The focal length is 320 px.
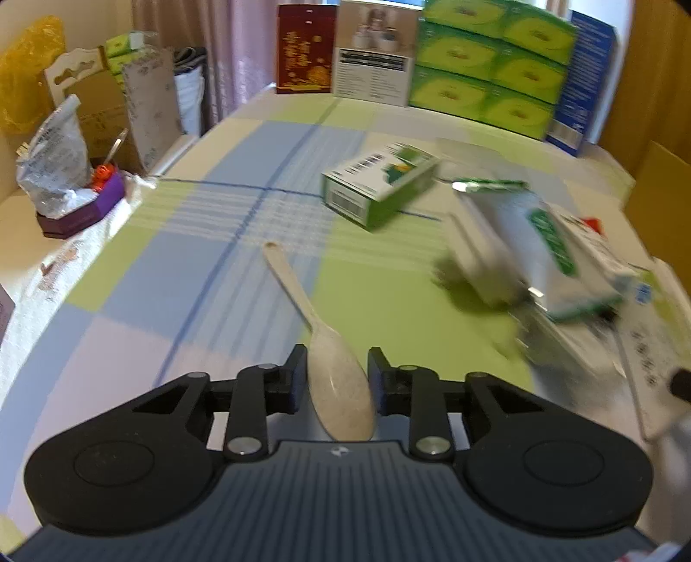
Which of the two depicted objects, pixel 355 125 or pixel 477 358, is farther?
pixel 355 125

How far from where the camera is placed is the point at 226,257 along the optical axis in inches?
9.07

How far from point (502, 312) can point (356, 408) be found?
5.37 inches

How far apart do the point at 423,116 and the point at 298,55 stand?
231mm

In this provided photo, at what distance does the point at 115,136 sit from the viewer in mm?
759

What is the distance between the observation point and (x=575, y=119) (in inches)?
16.44

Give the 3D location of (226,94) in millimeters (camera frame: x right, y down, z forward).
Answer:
(-539, -865, 1299)

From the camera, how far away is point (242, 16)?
103.8cm

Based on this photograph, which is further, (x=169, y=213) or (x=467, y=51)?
(x=467, y=51)

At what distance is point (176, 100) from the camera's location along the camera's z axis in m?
1.025

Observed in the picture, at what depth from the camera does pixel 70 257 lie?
0.579m

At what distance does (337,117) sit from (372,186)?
240mm

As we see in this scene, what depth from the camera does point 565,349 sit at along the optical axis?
0.470ft

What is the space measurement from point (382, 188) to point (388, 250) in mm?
50

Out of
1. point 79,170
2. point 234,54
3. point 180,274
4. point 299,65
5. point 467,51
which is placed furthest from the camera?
point 234,54

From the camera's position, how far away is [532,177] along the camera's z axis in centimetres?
36.5

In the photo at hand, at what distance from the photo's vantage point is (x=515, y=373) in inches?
6.92

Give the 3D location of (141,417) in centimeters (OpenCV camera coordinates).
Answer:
(-4.8, 3.4, 6.2)

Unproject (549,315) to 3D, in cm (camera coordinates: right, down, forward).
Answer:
(12.5, 2.3, 16.2)

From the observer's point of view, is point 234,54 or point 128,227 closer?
point 128,227

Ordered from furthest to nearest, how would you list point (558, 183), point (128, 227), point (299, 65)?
point (299, 65) > point (558, 183) > point (128, 227)

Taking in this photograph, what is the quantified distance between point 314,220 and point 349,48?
1.197 ft

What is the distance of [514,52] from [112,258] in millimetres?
602
